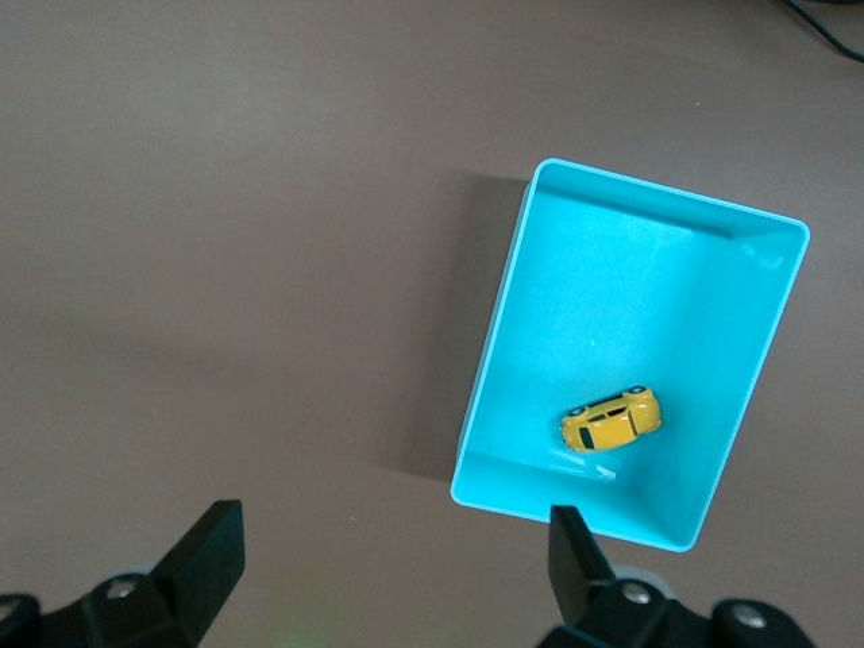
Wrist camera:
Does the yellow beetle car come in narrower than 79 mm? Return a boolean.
True
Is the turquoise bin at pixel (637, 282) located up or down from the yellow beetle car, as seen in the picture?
up
